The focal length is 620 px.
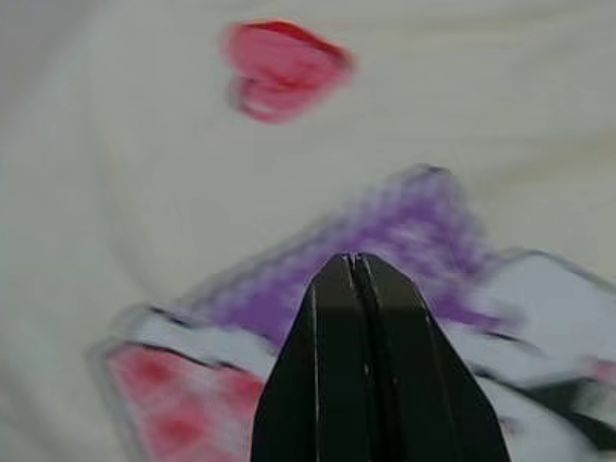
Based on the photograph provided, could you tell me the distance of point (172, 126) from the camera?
328 millimetres

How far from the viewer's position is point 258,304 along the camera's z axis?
285mm

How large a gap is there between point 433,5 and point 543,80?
0.079m

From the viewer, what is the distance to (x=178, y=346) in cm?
28.1

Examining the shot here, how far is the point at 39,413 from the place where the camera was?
0.972ft

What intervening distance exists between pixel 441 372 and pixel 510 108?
0.957 ft

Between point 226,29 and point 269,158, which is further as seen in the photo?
point 226,29

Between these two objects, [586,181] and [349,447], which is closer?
[349,447]

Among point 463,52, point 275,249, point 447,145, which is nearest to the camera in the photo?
point 275,249

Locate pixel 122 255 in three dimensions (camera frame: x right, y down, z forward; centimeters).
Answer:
(-8.7, 1.2, 29.8)

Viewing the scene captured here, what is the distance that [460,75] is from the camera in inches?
13.81

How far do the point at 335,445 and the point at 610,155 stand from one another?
0.310 meters

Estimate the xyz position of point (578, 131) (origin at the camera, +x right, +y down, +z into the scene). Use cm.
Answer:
(14.4, -5.3, 33.6)

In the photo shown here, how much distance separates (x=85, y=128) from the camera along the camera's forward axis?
329 millimetres

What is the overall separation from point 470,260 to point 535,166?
0.067 meters

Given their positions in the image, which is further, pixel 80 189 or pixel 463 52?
pixel 463 52

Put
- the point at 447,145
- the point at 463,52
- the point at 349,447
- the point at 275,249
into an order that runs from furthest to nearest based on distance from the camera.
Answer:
the point at 463,52 → the point at 447,145 → the point at 275,249 → the point at 349,447

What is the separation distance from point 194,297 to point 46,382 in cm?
7.8

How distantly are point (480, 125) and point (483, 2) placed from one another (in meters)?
0.095

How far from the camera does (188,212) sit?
1.004 feet

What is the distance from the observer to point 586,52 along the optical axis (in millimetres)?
364

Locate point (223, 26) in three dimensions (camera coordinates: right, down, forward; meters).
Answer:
(-0.048, -0.117, 0.358)

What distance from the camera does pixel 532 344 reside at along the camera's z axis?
28.0 centimetres
